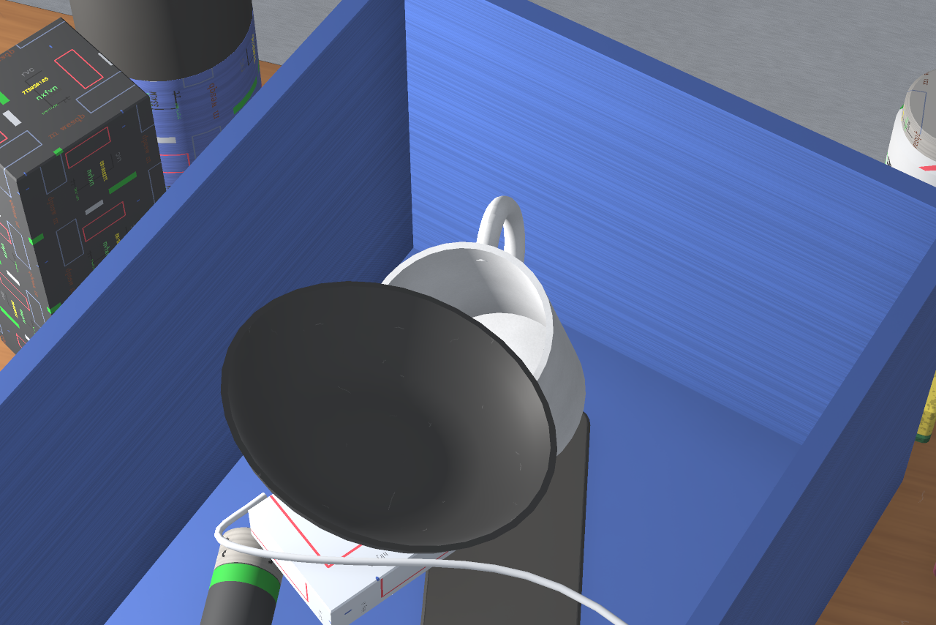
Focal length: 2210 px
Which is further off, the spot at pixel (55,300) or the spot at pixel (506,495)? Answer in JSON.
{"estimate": "spot at pixel (55,300)"}

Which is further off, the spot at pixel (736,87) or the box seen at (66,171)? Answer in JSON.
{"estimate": "spot at pixel (736,87)"}

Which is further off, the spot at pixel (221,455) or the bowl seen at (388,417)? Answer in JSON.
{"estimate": "spot at pixel (221,455)"}

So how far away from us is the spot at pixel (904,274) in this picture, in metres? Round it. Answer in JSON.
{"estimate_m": 0.99}

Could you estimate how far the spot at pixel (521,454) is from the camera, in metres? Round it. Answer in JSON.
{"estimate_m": 0.94}

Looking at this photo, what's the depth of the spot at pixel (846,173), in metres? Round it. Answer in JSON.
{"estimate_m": 0.96}

